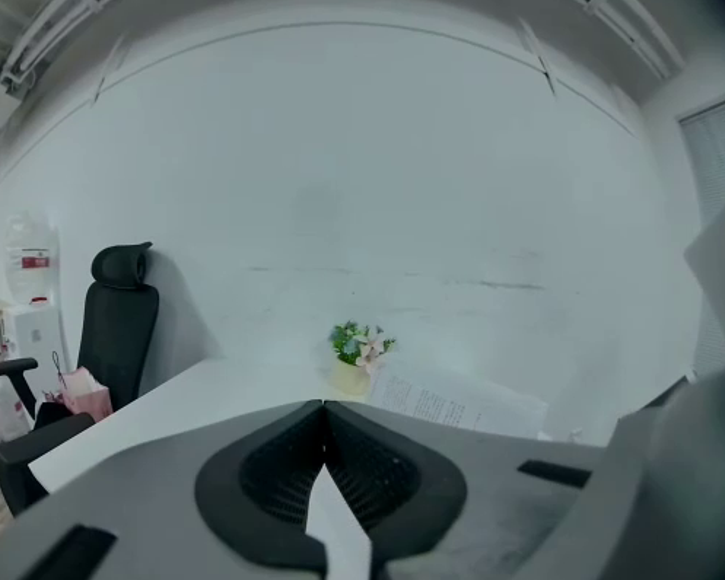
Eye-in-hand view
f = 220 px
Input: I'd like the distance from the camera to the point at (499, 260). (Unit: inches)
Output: It's roughly 28 in from the lens.
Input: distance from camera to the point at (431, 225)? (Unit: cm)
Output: I'd say 68 cm.
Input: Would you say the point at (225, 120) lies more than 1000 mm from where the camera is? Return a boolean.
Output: false
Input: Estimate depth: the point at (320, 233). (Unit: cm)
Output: Its depth is about 65 cm.
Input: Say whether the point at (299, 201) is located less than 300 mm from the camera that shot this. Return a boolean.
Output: false
